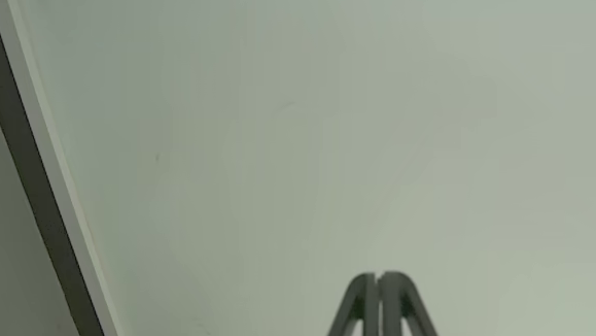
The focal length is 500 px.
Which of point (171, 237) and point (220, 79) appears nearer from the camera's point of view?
point (220, 79)

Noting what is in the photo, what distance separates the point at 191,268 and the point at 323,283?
199 mm

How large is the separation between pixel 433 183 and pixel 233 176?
0.267m

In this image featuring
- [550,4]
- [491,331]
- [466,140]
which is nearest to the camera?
[550,4]

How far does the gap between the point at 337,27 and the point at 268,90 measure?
112 millimetres

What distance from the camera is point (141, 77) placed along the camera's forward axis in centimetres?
66.0

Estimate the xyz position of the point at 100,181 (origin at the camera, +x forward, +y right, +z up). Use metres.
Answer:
(0.731, -0.268, -0.022)

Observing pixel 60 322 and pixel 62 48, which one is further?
pixel 60 322

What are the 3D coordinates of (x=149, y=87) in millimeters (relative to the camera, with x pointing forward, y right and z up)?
(664, -178, 96)

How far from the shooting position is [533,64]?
0.572m

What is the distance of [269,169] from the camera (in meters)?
0.678

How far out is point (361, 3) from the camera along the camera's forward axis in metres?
0.583

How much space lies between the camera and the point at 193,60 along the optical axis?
64.0 cm

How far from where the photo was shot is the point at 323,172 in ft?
2.188

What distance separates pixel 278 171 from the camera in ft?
2.219

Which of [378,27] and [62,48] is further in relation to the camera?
[62,48]

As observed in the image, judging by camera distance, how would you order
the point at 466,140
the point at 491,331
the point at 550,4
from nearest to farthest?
the point at 550,4
the point at 466,140
the point at 491,331

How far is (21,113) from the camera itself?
0.704 metres

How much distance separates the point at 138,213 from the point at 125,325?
21.9 centimetres

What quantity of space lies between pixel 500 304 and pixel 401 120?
0.322m

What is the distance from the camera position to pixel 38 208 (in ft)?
2.486

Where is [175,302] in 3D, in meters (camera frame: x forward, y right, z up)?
(0.794, -0.191, -0.212)

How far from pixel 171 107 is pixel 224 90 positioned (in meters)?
0.075
